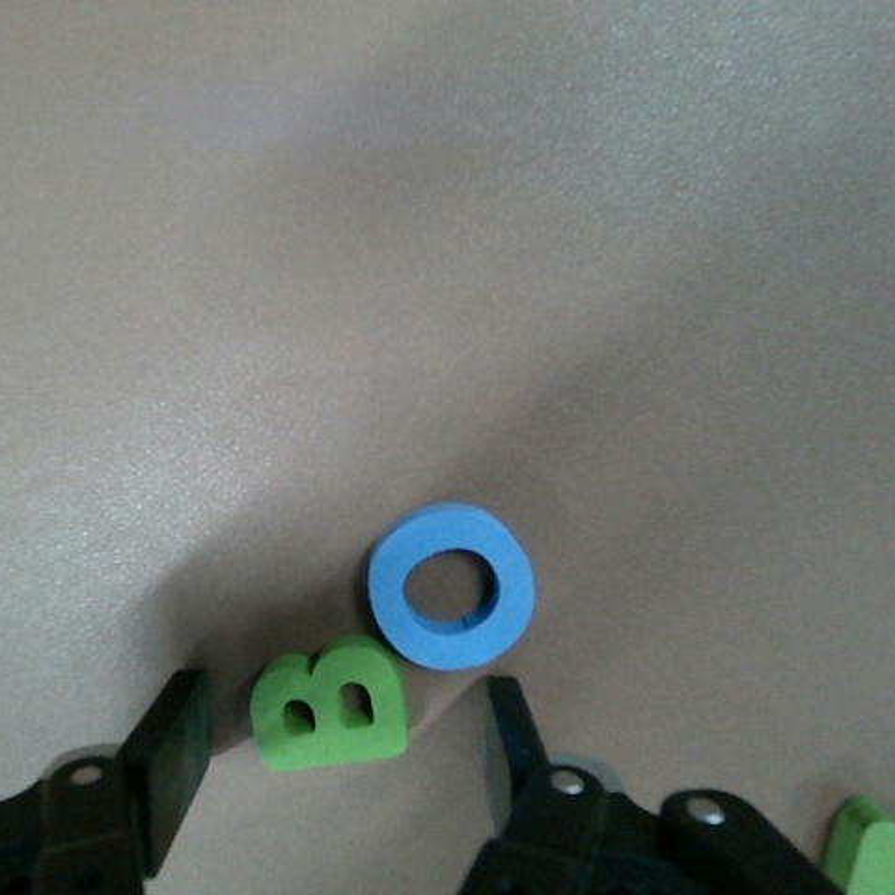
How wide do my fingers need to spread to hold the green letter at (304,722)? approximately 3.2 cm
